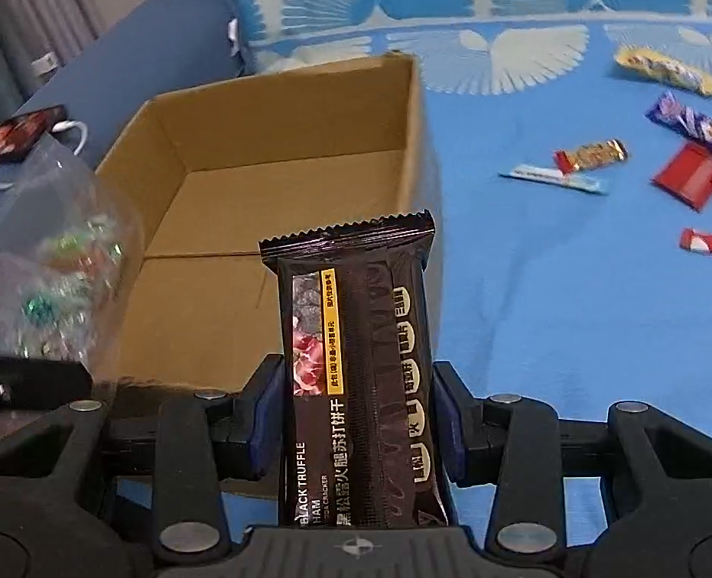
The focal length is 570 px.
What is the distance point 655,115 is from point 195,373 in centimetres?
51.1

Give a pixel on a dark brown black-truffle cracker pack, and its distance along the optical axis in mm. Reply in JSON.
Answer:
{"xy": [356, 351], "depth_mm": 141}

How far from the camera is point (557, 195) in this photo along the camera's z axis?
0.50m

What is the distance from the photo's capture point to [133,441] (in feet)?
0.29

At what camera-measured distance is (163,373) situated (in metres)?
0.44

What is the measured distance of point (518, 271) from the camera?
460 mm

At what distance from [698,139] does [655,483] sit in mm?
540

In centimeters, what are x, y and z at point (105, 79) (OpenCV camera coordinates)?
(-29.5, -24.0, 59.3)

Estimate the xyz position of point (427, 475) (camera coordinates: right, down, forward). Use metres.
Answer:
(0.016, 0.041, 0.122)

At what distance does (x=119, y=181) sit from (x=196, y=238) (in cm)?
9.4

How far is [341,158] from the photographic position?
566mm

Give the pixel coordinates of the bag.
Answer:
(58, 251)

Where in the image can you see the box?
[410, 138]

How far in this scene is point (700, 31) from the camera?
1.953 ft

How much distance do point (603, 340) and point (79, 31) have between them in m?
1.15

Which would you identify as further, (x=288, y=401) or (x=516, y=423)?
(x=288, y=401)

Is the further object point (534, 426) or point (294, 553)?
point (534, 426)

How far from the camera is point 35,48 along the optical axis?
0.86 metres

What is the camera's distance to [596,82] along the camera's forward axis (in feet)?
1.94

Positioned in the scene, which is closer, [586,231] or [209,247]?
[586,231]
